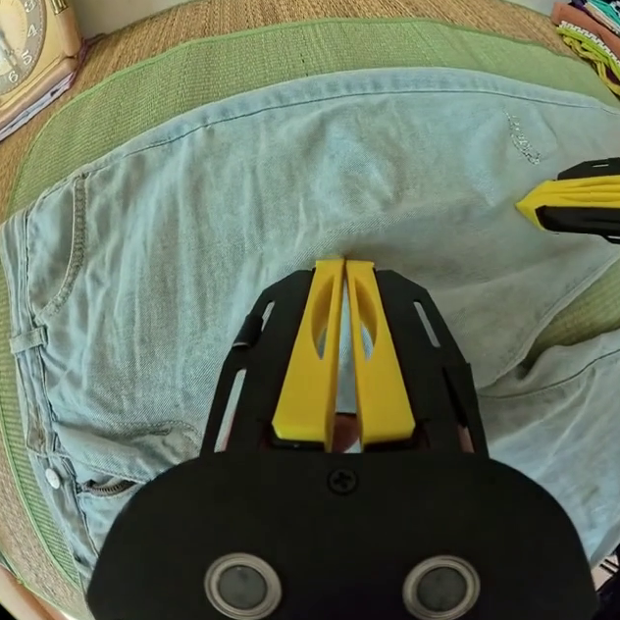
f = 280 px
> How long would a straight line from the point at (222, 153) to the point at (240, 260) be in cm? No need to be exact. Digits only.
10
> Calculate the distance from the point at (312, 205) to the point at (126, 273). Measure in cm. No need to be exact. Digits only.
16
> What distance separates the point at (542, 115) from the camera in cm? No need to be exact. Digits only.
21
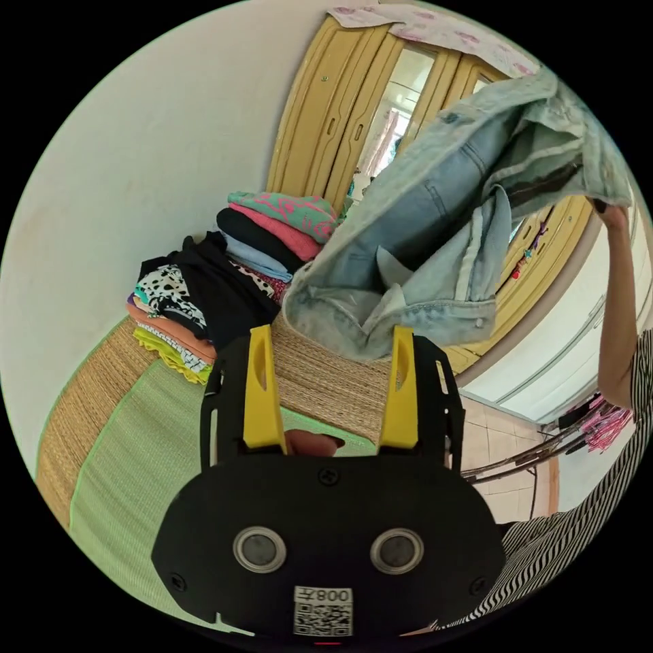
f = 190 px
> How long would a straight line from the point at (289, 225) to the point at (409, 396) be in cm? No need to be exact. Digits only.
69
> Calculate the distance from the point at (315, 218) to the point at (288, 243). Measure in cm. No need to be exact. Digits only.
13
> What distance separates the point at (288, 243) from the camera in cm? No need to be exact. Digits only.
64
